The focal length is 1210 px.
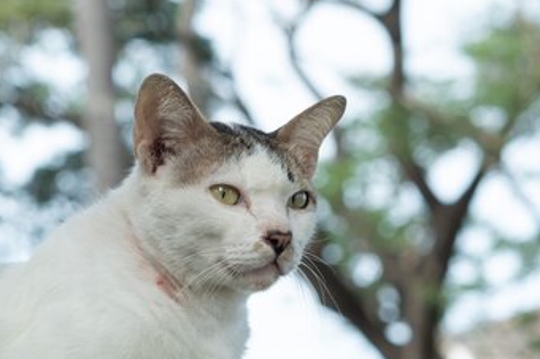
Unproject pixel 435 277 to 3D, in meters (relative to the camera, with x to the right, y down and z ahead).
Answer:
(1.24, 0.73, 9.06)

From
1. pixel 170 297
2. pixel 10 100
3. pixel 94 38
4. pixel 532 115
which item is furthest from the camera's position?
pixel 10 100

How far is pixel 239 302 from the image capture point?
75.5 inches

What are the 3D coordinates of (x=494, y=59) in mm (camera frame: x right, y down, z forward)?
(1618, -863, 8769)

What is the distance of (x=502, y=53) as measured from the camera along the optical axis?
874 cm

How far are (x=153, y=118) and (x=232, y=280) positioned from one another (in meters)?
0.30

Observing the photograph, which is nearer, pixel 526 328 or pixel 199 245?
pixel 199 245

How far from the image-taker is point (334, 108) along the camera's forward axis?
81.4 inches

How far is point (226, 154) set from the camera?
6.30 feet

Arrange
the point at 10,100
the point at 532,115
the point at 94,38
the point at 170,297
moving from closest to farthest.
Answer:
the point at 170,297
the point at 94,38
the point at 532,115
the point at 10,100

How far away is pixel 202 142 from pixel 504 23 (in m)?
7.50

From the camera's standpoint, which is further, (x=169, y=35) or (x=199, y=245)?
(x=169, y=35)

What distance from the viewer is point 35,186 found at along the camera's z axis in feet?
43.4

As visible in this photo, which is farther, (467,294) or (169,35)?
(169,35)

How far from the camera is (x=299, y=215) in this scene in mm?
1943

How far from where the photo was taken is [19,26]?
36.4ft

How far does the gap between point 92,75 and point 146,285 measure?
160 inches

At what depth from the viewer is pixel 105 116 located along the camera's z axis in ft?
18.6

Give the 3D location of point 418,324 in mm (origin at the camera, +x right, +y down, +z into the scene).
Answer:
(1132, 1108, 9220)

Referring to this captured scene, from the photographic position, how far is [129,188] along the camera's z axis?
77.9 inches

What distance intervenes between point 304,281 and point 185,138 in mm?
692

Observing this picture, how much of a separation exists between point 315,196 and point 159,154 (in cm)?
27

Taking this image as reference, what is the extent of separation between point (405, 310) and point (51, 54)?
4.35 metres
